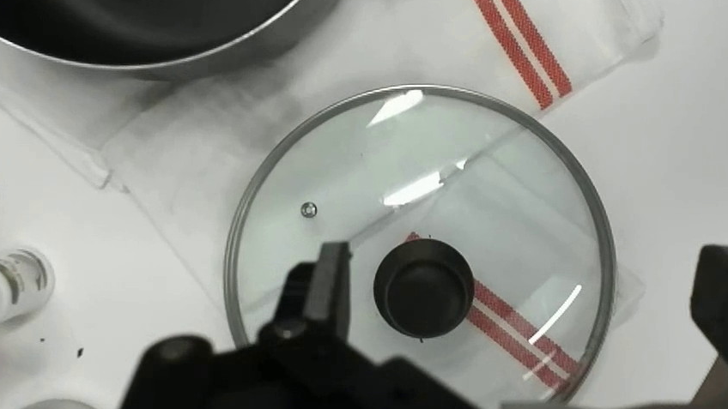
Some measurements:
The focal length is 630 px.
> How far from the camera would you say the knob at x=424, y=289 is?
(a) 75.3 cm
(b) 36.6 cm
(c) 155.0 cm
(b)
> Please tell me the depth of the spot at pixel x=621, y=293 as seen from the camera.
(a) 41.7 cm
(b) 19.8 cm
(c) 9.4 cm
(a)
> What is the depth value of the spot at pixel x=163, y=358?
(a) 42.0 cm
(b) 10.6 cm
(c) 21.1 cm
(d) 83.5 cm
(b)
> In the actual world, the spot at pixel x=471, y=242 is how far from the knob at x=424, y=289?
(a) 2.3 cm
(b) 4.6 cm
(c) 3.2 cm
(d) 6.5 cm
(d)
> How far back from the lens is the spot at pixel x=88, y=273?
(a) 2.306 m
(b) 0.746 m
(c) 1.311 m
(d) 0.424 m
(d)
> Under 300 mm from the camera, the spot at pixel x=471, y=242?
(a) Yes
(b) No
(b)
